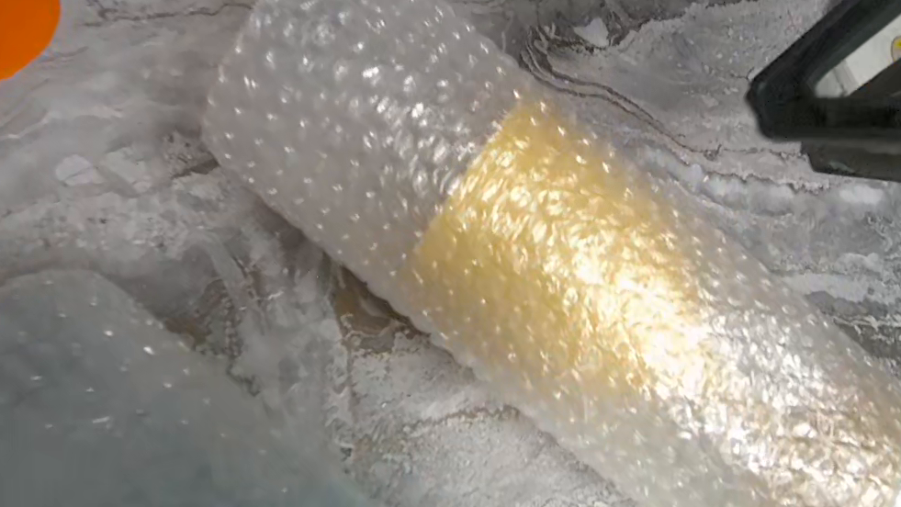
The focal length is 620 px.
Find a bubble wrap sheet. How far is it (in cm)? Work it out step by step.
Location: (408, 147)
Edges: (557, 438), (724, 237)
Apparent span = √((724 - 557)² + (438 - 237)²) = 261 px
Actual span ≈ 8.7 cm
Depth = focal length · actual span / apparent span = 620 · 8.7 / 261 = 20.7 cm
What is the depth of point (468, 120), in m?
0.200
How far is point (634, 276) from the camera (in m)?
0.199
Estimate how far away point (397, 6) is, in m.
0.208
